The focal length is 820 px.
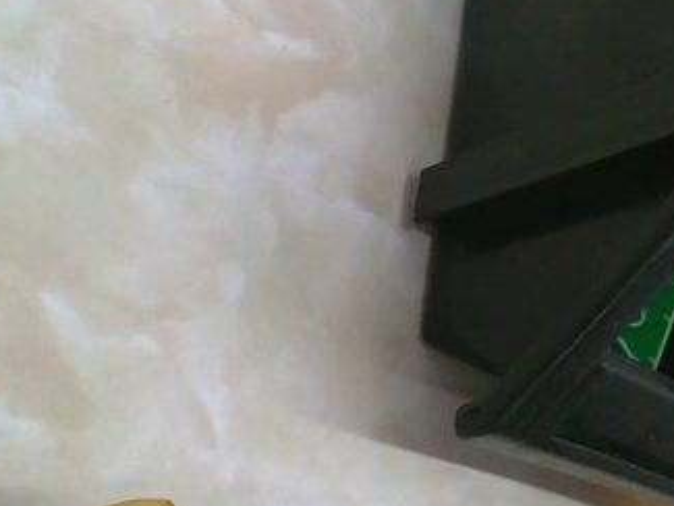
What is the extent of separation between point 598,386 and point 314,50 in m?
0.094

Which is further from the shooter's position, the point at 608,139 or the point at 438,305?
the point at 438,305

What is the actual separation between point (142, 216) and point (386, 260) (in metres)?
0.058

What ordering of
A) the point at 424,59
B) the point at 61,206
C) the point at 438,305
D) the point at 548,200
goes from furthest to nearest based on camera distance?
the point at 424,59
the point at 438,305
the point at 548,200
the point at 61,206

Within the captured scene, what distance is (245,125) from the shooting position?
0.165 meters

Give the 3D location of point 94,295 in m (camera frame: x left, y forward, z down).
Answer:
(0.039, 0.137, 0.007)

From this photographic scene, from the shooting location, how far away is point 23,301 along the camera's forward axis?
0.425ft

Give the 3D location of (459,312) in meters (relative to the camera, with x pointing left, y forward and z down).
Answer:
(-0.027, 0.176, 0.013)

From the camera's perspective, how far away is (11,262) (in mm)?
130

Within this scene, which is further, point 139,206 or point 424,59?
point 424,59

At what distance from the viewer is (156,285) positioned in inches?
5.69

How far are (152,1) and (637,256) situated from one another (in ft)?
0.329

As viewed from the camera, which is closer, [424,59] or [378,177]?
[378,177]

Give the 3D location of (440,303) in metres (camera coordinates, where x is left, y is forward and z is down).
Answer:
(-0.023, 0.182, 0.011)

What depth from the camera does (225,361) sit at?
150 millimetres

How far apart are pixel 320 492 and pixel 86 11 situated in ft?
0.319

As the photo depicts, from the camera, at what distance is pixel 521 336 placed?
15.6cm

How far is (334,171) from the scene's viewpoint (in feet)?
0.583

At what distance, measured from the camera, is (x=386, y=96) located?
0.194 metres

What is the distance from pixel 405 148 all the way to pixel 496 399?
0.072m

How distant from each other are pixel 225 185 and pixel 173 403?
42 mm

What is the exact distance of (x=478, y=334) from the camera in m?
0.168

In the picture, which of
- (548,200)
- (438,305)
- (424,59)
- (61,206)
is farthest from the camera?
(424,59)
